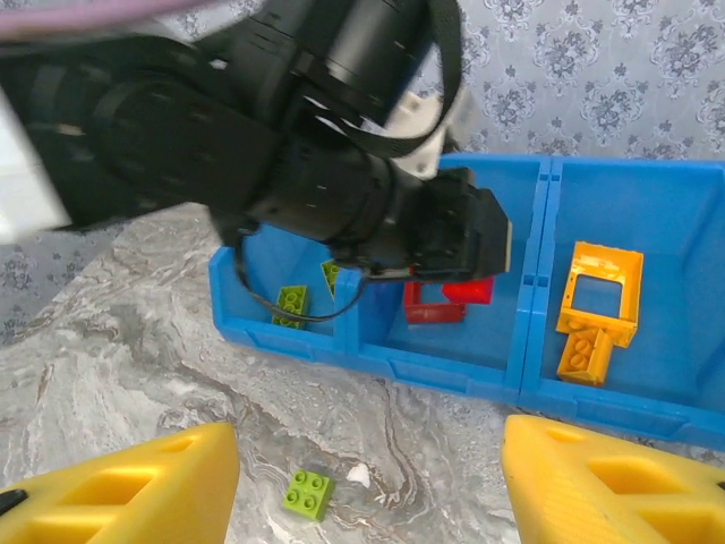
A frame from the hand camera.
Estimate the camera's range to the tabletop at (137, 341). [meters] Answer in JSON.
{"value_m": 0.540}
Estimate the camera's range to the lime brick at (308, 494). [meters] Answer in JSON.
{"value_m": 0.361}
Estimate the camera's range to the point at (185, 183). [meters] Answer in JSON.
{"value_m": 0.151}
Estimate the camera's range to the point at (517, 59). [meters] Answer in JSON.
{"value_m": 0.511}
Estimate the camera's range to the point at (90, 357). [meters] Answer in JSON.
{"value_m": 0.538}
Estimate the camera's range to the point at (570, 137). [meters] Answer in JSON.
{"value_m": 0.551}
